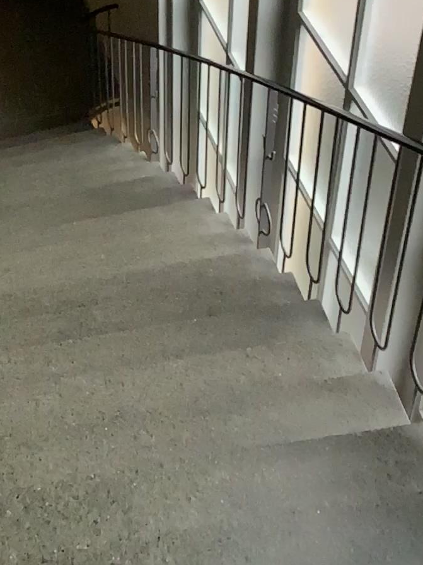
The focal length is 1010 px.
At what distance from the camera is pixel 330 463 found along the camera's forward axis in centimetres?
273

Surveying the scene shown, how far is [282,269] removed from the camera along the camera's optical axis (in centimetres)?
426

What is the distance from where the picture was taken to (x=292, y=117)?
4186 mm

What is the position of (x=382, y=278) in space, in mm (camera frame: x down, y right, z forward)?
(-13, 528, 3116)

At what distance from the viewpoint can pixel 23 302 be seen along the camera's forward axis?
13.6 ft

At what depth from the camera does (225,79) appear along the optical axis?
4773mm

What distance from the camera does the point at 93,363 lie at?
137 inches

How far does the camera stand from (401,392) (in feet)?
10.3

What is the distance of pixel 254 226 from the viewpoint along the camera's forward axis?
15.1 feet

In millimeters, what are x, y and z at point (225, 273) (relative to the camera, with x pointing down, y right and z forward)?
(-38, 63, 4311)

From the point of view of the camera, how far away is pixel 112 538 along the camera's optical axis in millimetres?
2433
